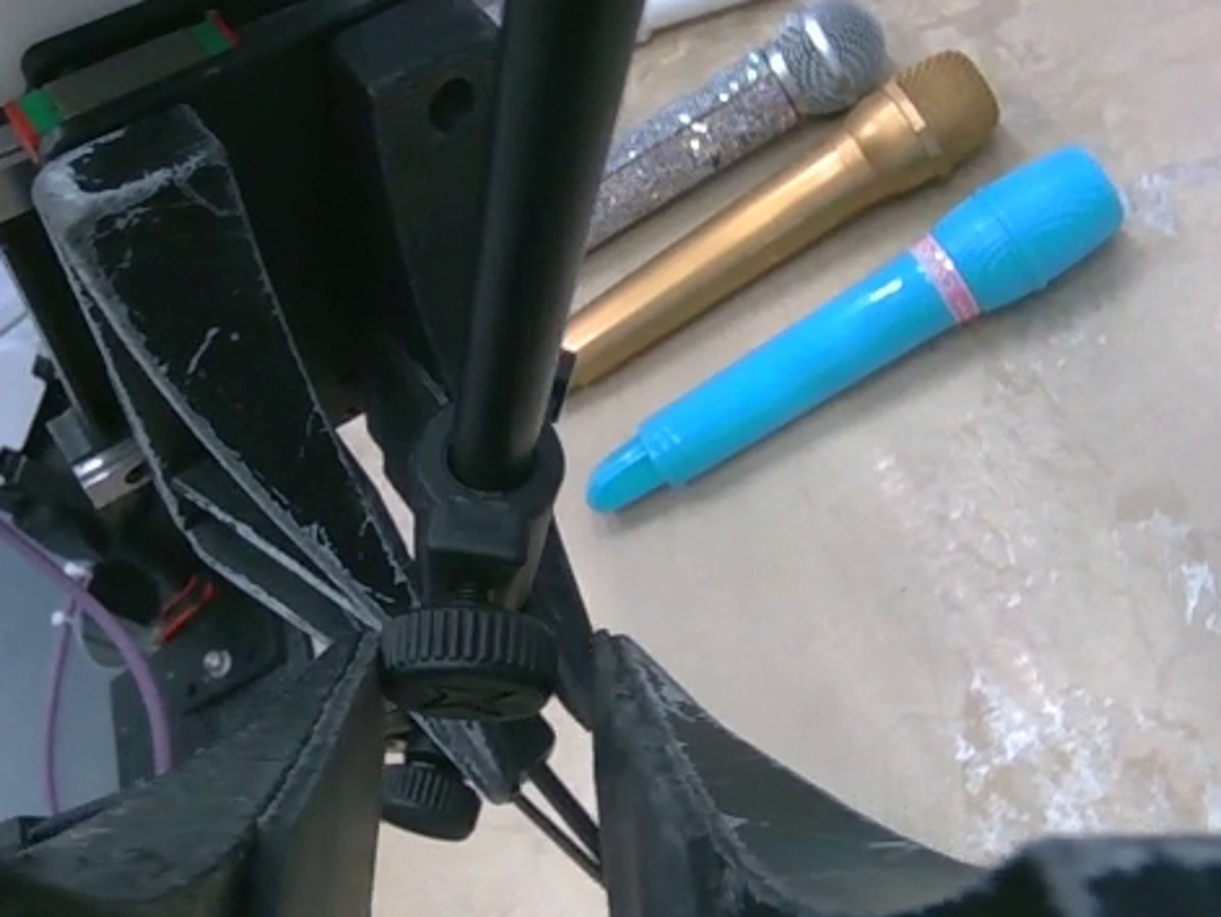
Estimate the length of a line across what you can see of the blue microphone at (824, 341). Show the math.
True size ≈ 22.5 cm
Edges: (595, 469), (1110, 183)
Apparent size = sqrt((1110 - 595)^2 + (469 - 183)^2) = 589 px
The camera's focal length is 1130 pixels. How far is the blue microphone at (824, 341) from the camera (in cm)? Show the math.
Distance = focal length * true size / apparent size = 1130 * 22.5 / 589 = 43.2 cm
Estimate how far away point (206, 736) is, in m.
0.566
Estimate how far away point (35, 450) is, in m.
0.506
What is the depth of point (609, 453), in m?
0.489
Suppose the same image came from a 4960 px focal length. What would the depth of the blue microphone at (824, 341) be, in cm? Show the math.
Distance = focal length * true size / apparent size = 4960 * 22.5 / 589 = 189.5 cm
